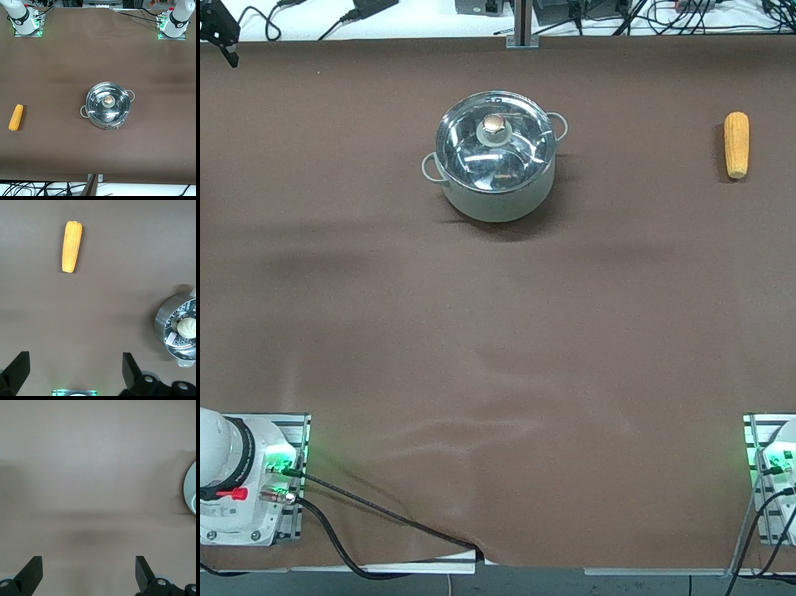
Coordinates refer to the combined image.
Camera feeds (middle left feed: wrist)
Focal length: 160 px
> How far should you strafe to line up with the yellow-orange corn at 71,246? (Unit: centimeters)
left 3.7 centimeters
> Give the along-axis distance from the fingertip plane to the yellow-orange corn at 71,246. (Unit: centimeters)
about 33.8 centimeters
